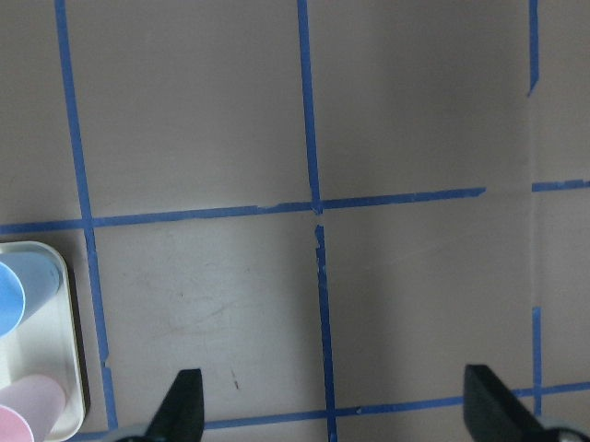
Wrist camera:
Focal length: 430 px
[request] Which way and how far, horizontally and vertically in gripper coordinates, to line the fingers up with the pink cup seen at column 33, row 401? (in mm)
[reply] 267 mm left; 140 mm down
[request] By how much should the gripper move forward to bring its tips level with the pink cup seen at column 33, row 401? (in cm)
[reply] 23.0 cm
